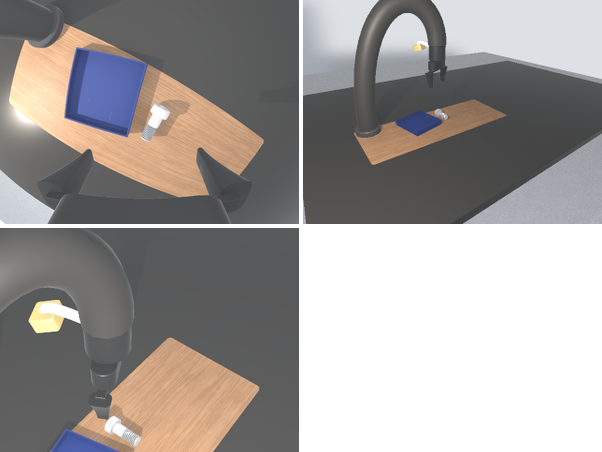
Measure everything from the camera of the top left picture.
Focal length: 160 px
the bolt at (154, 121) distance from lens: 25.7 cm
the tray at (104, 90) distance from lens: 26.8 cm
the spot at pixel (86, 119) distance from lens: 28.3 cm
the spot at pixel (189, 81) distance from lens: 26.4 cm
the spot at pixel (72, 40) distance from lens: 24.7 cm
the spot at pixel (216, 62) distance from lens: 25.3 cm
